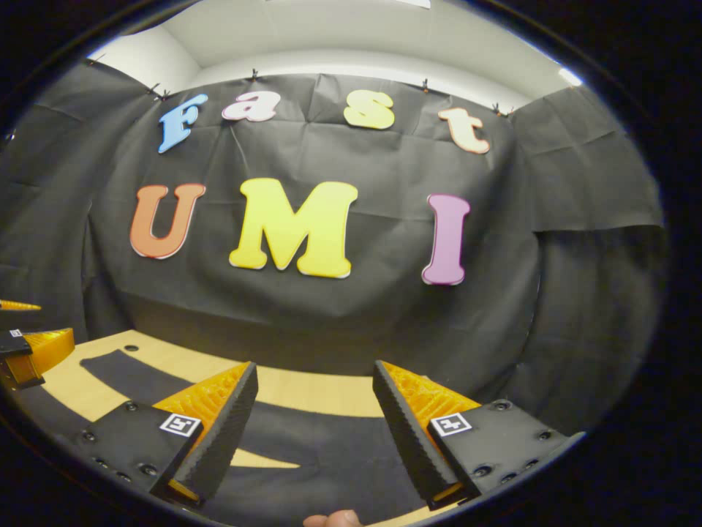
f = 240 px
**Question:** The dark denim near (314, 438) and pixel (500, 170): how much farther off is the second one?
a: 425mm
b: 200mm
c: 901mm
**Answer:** a

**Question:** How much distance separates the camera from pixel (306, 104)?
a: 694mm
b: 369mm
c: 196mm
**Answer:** a

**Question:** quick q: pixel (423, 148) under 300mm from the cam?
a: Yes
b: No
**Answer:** b

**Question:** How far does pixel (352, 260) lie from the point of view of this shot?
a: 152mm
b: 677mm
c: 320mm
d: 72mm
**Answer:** b

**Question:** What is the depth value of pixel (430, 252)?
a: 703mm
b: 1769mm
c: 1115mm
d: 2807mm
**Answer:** a

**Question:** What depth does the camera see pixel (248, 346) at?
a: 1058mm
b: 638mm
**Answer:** b

